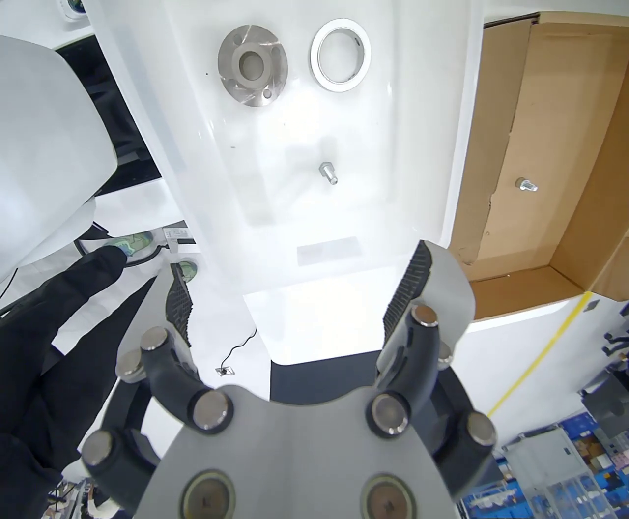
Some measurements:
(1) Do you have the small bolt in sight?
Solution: Yep
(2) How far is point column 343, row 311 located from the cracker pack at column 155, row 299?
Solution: There isn't a cracker pack in this view.
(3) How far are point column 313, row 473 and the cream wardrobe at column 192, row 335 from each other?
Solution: I don't see the cream wardrobe anywhere in the frame.
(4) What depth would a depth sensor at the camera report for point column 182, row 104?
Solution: 201 mm
